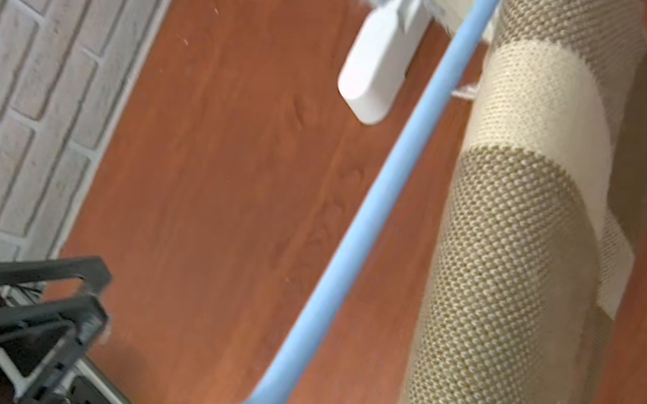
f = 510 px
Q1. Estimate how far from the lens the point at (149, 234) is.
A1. about 58.5 centimeters

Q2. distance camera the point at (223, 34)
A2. about 62.9 centimeters

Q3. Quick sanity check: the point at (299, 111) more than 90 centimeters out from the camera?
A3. no

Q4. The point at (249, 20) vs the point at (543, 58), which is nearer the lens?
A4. the point at (543, 58)

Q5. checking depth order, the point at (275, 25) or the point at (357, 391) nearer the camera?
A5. the point at (357, 391)

